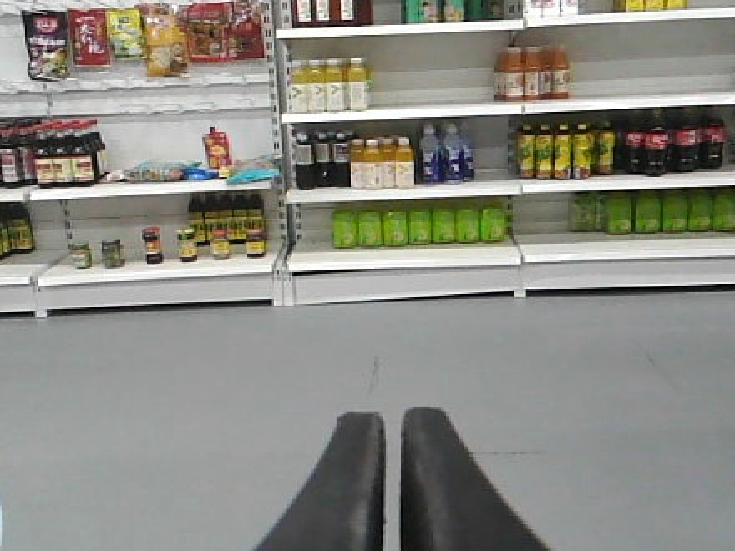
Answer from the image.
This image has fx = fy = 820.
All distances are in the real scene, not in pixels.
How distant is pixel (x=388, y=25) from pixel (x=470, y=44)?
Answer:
0.41 m
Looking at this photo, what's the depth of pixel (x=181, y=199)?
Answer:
3.34 m
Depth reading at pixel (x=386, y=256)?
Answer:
3.15 m
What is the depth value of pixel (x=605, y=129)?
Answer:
3.11 m
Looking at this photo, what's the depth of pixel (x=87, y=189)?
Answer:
3.09 m
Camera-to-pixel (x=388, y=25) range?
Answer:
2.93 m
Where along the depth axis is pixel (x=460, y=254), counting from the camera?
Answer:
3.14 m
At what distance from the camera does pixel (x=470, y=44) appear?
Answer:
3.18 m
